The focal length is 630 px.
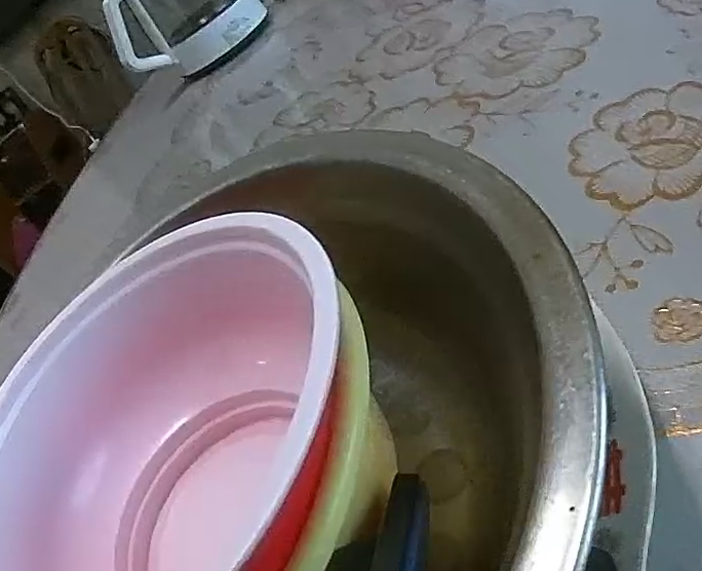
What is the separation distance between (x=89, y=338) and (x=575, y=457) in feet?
0.434

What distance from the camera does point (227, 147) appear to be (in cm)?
51.4

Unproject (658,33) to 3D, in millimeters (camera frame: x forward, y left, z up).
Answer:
(307, -168, 148)

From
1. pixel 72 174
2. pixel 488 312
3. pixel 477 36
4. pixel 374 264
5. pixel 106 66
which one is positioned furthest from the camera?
pixel 72 174

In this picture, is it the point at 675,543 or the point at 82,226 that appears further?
the point at 82,226

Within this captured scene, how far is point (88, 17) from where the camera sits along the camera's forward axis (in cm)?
210.6

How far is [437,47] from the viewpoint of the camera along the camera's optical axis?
428 millimetres

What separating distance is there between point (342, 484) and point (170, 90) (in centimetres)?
75.4

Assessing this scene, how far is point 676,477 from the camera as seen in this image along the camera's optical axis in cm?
16.4

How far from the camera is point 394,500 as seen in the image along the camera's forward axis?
100mm

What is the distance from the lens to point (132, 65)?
66.9cm

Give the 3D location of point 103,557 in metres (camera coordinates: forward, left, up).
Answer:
(0.147, 0.069, -0.069)

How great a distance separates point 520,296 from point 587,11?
13.26 inches

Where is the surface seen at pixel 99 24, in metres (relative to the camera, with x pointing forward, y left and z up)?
(2.123, 0.995, 0.986)

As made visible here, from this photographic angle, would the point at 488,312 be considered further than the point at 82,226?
No

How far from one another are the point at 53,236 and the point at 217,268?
59.2 cm

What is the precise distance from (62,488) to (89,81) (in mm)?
2452

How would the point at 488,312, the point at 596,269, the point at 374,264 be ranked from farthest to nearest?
the point at 596,269
the point at 374,264
the point at 488,312

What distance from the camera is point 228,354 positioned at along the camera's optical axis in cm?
16.0

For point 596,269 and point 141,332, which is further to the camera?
point 596,269

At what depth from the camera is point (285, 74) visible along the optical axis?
0.556 m

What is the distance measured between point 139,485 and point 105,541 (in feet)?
0.061

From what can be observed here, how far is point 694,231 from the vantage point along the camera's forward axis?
21.4 centimetres
